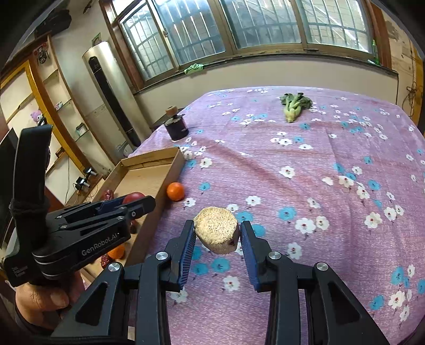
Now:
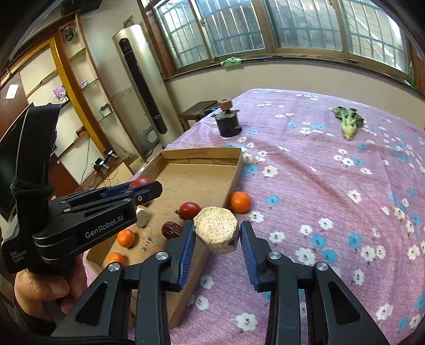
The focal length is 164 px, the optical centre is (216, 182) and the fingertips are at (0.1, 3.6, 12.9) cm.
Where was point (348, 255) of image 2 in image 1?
[278, 228]
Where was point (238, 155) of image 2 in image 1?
[176, 153]
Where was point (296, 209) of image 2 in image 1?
[224, 191]
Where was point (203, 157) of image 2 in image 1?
[152, 160]
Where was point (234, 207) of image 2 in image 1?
[170, 196]
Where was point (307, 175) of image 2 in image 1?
[238, 160]
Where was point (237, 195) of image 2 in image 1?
[171, 186]
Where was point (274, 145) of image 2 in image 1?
[211, 140]
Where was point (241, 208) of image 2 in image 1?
[175, 196]
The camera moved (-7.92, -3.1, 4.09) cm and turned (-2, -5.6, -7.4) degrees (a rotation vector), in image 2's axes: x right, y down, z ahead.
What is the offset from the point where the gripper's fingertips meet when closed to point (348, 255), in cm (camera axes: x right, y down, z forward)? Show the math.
Match in image 1: (278, 228)
Lens distortion: too large to triangulate
Depth by eye ≈ 14.3 cm
Right of the camera ≈ 16.8 cm
Down from the camera ≈ 9.3 cm
Offset = (right, down, depth) − fingertips = (16.8, 9.3, 14.3) − (0.1, 3.6, 12.9) = (16.7, 5.7, 1.4) cm
Between the fingers? no
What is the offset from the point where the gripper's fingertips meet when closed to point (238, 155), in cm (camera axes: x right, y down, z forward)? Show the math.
Match in image 1: (176, 153)
Lens distortion: small
With the camera's turn undone = (176, 153) rotated by (2, 5.6, 7.4) degrees = (197, 144)
Parallax in x = 197 − 238 = -41 px
Pixels from centre = 197 − 216 = -19 px
Depth = (focal length × move right − pixels from centre × move ahead) ÷ parallax = (164 × (-7.92) − (-19) × 4.09) ÷ (-41) = (-1298.88 − (-77.71)) ÷ (-41) = -1221.17 ÷ (-41) = 29.8 cm
Right of the camera = (x − centre x) × depth ÷ focal length = (238 − 216) × 29.8 ÷ 164 = 4.0 cm
Down from the camera = (y − centre y) × depth ÷ focal length = (155 − 182) × 29.8 ÷ 164 = -4.9 cm
Offset = (right, down, depth) − fingertips = (4.0, -4.9, 29.8) − (0.1, 3.6, 12.9) = (3.9, -8.5, 16.9) cm
Between the fingers? no
